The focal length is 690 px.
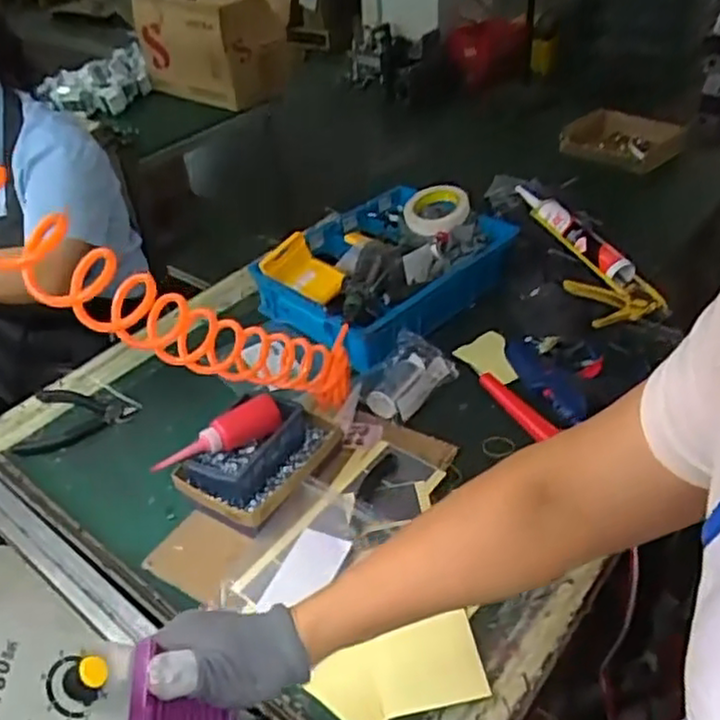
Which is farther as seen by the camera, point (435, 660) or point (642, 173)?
point (642, 173)

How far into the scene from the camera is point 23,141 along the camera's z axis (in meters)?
1.082

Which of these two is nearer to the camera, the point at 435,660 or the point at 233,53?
the point at 435,660

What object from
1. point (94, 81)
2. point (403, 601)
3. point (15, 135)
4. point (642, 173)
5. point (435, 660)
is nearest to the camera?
point (403, 601)

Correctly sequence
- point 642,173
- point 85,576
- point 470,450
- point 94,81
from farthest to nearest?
point 94,81, point 642,173, point 470,450, point 85,576

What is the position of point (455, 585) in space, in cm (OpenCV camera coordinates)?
(6.3, 15.1, 45.8)

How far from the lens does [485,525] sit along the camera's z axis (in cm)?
45.8

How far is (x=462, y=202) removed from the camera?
1205 millimetres

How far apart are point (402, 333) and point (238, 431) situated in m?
0.299

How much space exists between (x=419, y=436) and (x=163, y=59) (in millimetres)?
1784

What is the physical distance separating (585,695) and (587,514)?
0.952m

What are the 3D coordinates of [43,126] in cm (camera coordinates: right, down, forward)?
(-50.5, -37.2, 109.3)

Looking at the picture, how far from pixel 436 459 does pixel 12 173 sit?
811mm

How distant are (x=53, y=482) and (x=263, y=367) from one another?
335mm

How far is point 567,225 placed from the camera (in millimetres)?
1241

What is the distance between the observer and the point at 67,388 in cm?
102.3

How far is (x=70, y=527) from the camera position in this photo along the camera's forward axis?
2.706 ft

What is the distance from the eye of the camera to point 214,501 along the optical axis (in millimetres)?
787

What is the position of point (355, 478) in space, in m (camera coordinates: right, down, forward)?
(-0.005, 0.147, 0.851)

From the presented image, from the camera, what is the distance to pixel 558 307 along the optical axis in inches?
41.86

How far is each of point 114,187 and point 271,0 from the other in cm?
165.3

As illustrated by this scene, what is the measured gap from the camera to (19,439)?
957mm

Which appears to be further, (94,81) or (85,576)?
(94,81)
